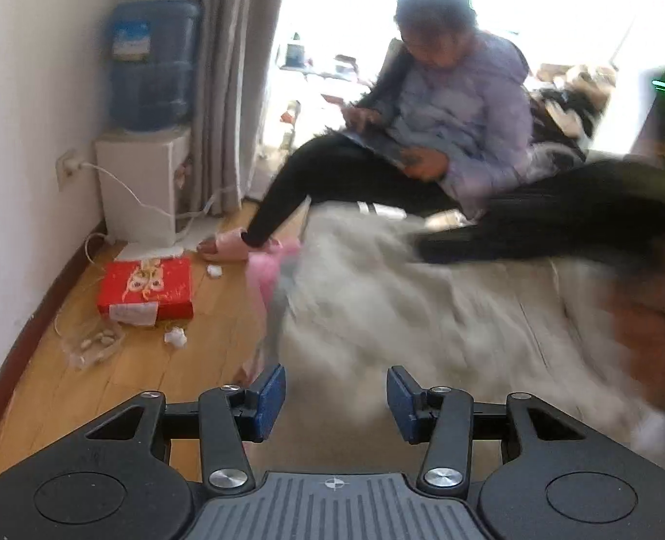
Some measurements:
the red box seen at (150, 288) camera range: 83 centimeters
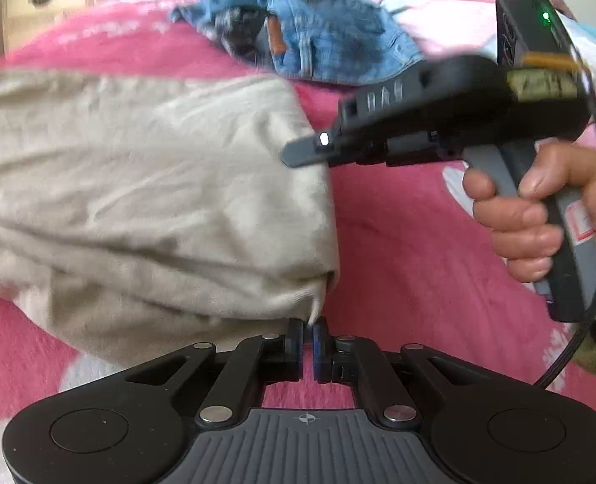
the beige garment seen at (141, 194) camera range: 14 centimeters
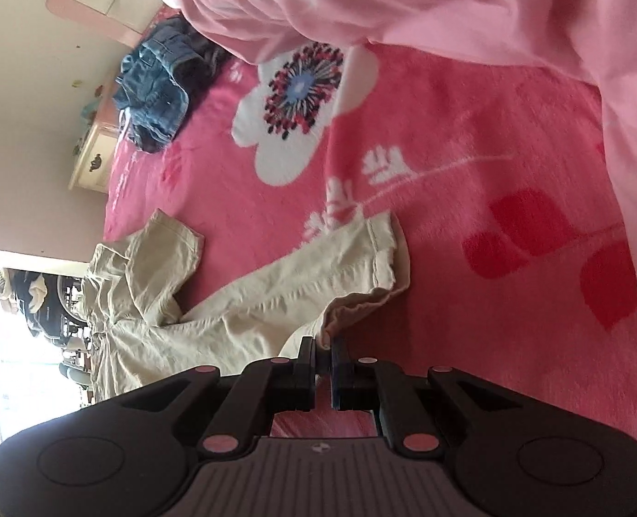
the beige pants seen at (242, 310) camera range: 34 centimeters
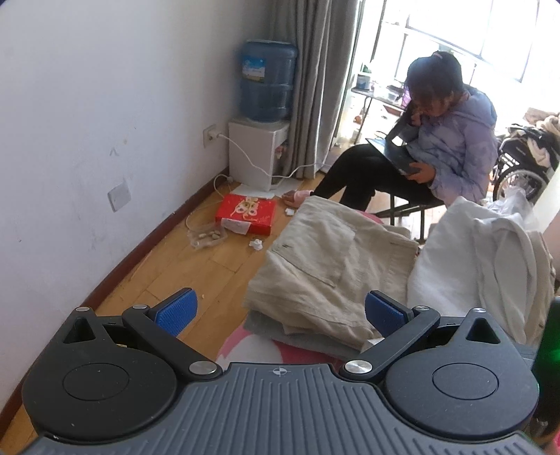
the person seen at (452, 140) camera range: 77 centimeters
